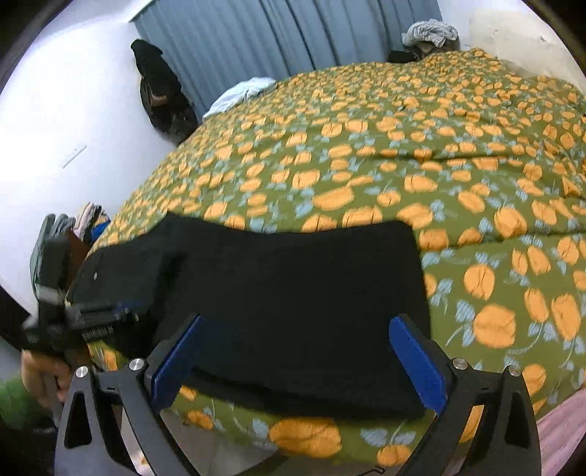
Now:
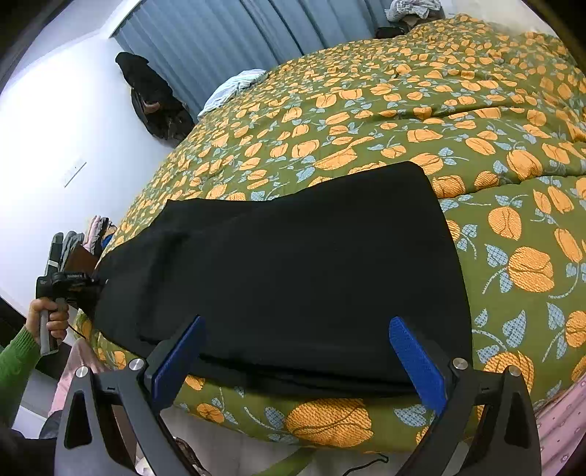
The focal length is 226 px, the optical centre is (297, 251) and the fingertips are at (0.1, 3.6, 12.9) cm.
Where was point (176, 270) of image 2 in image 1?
[174, 286]
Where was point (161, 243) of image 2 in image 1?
[159, 256]
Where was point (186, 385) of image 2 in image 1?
[179, 393]
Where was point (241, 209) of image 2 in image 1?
[240, 239]
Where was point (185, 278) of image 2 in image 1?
[183, 297]
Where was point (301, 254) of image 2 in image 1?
[293, 293]
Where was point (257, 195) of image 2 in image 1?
[256, 223]
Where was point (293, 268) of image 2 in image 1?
[286, 305]
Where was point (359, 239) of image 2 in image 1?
[345, 286]
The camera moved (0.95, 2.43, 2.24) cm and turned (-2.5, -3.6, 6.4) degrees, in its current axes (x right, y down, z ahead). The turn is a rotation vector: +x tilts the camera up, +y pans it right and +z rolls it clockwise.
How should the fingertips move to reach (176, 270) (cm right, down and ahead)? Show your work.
In image 1: (174, 286)
Lens distortion: noticeable, but triangulation still works here
With the camera's turn undone = (174, 286) rotated by (2.5, 3.6, -6.4) degrees = (196, 287)
Disparity in x = 196 - 176 = 20 px
Pixels from centre = 196 - 297 = -101 px
Depth = (focal length · move right - pixels from centre · move ahead) / disparity = (226 · 0.95 - (-101) · 2.24) / 20 = (214.7 - (-226.24)) / 20 = 440.94 / 20 = 22.0 cm
Right of the camera ≈ -13.2 cm
Down from the camera ≈ 2.1 cm
From the fingertips = (right, down, depth) - fingertips = (-13.2, 2.1, 22.0) - (0.1, 3.6, 12.9) = (-13.3, -1.5, 9.1) cm
Would the fingertips close on that exact spot? no
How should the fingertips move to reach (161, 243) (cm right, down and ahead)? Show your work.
In image 1: (159, 256)
Lens distortion: noticeable, but triangulation still works here
With the camera's turn undone = (159, 256) rotated by (2.5, 3.6, -6.4) degrees = (179, 260)
Disparity in x = 179 - 161 = 18 px
Pixels from centre = 179 - 297 = -118 px
Depth = (focal length · move right - pixels from centre · move ahead) / disparity = (226 · 0.95 - (-118) · 2.24) / 18 = (214.7 - (-264.32)) / 18 = 479.02 / 18 = 26.6 cm
Right of the camera ≈ -18.4 cm
Down from the camera ≈ -1.1 cm
From the fingertips = (right, down, depth) - fingertips = (-18.4, -1.1, 26.6) - (0.1, 3.6, 12.9) = (-18.5, -4.7, 13.7) cm
Would the fingertips close on that exact spot? no
